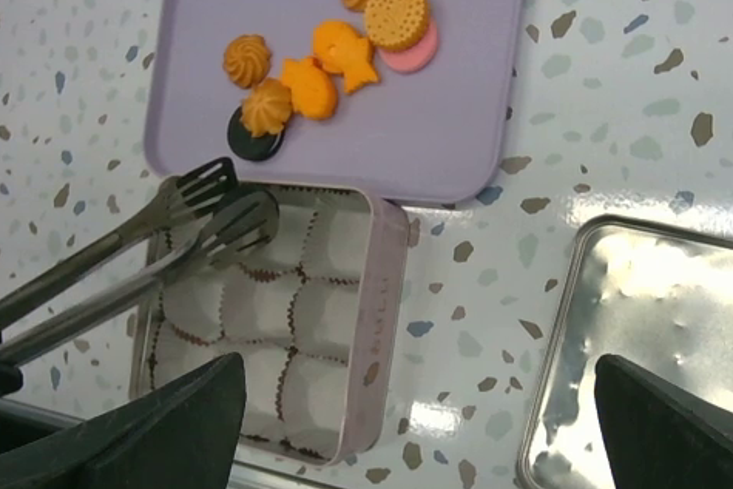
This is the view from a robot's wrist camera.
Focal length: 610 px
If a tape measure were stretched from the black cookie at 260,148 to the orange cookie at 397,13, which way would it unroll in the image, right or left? right
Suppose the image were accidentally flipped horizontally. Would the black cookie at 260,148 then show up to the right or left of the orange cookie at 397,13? right
